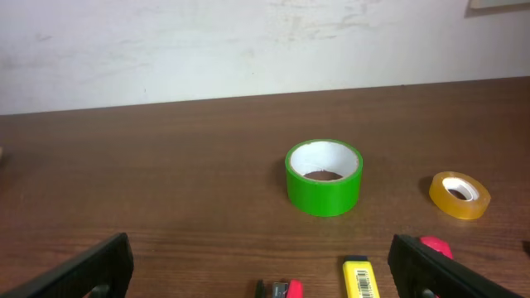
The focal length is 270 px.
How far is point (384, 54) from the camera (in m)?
0.552
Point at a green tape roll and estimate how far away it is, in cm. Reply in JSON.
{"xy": [325, 198], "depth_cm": 29.3}
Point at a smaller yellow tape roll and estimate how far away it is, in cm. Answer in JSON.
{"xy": [464, 209], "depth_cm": 28.0}
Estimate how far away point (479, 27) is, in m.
0.512
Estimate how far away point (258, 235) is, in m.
0.298
